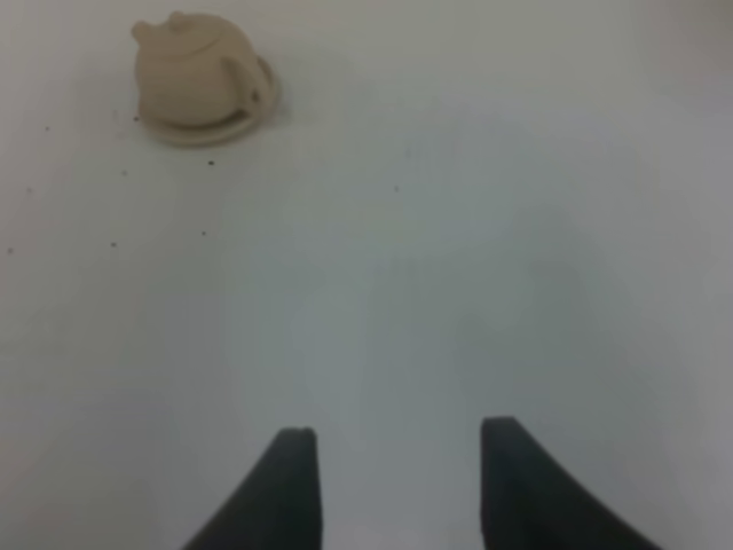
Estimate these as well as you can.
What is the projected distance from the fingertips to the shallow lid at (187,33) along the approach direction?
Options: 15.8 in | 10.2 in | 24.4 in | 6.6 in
15.8 in
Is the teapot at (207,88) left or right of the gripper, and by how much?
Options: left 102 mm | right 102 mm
left 102 mm
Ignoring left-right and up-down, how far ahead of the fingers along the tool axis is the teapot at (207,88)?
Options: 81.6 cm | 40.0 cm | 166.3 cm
40.0 cm
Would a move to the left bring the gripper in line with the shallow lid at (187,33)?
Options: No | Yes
Yes
